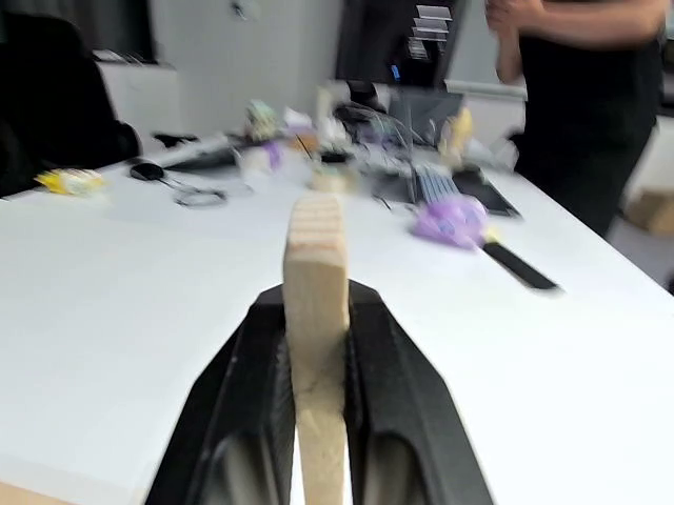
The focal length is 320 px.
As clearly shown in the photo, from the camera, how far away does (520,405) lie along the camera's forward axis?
0.295 metres

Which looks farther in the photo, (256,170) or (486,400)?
(256,170)

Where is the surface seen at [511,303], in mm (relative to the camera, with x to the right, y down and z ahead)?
(248, 45, 433)

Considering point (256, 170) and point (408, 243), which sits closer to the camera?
point (408, 243)

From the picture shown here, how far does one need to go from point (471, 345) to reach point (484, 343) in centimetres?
1.9

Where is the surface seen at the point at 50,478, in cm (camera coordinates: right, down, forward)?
(-18.8, 14.1, 21.1)

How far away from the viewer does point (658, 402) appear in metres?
0.308

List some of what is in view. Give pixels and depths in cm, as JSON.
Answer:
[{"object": "crossbar", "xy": [316, 237], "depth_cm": 6.4}]

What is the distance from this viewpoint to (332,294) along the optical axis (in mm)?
64

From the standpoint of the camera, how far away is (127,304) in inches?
14.52

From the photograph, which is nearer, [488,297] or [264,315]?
[264,315]

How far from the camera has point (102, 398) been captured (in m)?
0.267

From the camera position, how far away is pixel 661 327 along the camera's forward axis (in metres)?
0.413

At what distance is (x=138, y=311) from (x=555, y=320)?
19.96 inches

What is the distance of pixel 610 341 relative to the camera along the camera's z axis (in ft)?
1.253

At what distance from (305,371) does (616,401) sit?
0.383m

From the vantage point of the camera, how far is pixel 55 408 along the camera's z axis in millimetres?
254

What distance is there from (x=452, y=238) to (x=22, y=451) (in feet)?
1.883
